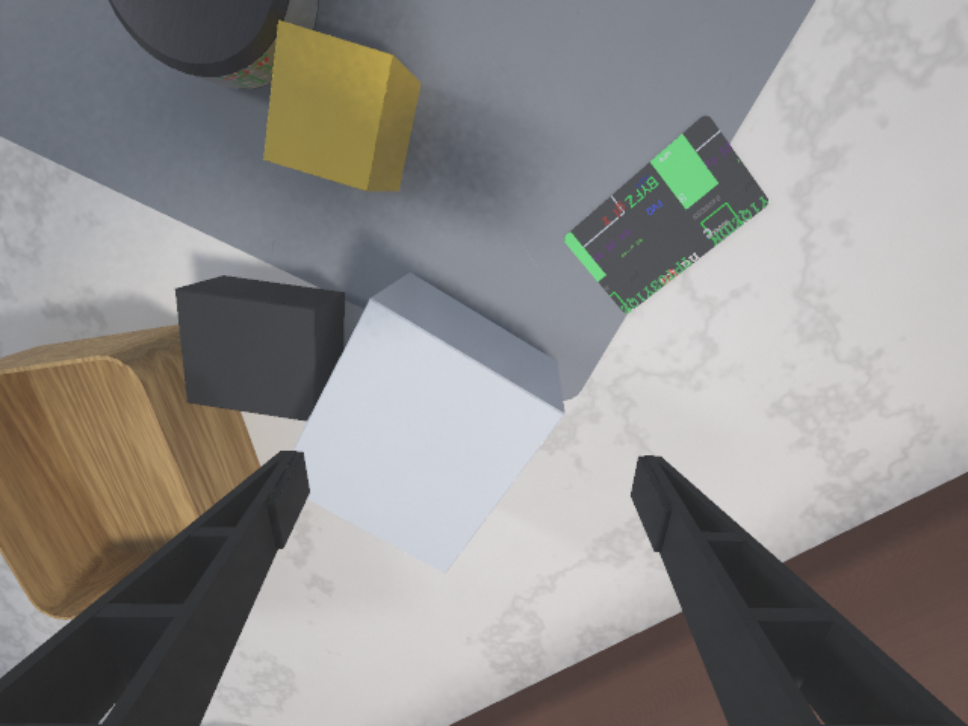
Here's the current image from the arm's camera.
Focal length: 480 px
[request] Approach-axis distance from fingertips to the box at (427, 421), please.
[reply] That'd be 0.097 m.
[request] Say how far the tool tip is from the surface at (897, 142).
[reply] Looks like 0.258 m.
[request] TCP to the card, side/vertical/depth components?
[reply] Head 0.097 m right, 0.032 m up and 0.161 m forward.
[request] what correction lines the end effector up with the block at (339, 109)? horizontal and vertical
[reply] I'd say 0.054 m left and 0.078 m up.
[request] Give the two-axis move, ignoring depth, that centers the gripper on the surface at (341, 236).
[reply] Approximately 0.073 m left and 0.019 m up.
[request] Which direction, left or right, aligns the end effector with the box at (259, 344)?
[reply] Easy: left.
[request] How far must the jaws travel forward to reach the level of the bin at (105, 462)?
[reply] Around 0.182 m forward.
